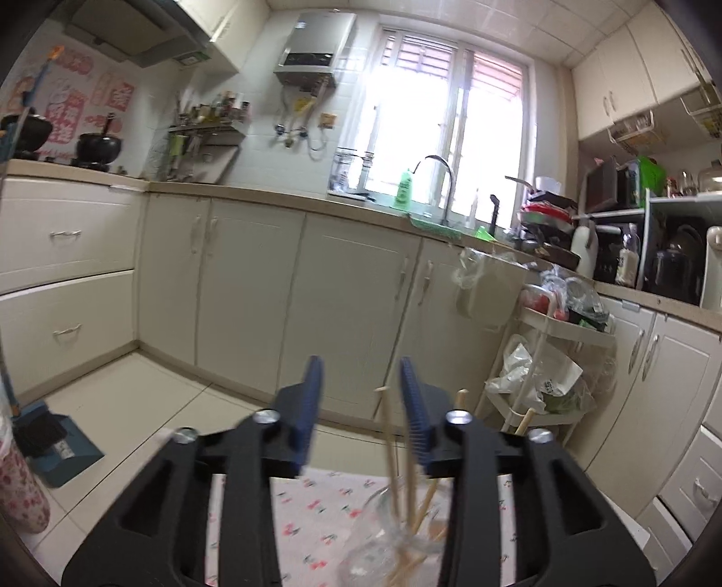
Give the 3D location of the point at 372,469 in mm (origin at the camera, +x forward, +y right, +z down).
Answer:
(803, 43, 591)

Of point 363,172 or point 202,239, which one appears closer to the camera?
point 202,239

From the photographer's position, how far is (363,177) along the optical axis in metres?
1.446

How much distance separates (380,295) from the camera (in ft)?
2.909

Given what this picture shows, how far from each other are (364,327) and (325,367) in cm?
20.6

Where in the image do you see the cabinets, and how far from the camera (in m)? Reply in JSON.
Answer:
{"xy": [339, 294], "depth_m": 0.895}

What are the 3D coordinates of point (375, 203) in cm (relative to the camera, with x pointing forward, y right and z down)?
(140.7, 8.3, -47.3)

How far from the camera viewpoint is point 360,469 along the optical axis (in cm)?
79.2

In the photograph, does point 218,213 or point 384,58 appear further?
point 384,58

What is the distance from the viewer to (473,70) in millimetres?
1328

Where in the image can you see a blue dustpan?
[59, 447]

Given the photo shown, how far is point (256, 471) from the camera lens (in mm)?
55

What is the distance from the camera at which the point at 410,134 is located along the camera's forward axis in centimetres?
144.2

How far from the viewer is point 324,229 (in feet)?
2.837

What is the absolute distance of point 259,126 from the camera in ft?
4.357

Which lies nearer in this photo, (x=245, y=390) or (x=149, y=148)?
(x=245, y=390)

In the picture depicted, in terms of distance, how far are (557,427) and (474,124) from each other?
1687mm

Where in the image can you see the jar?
[384, 547]

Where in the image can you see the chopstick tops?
(386, 426)

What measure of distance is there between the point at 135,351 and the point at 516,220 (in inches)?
85.89

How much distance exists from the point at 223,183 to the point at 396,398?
143.3cm
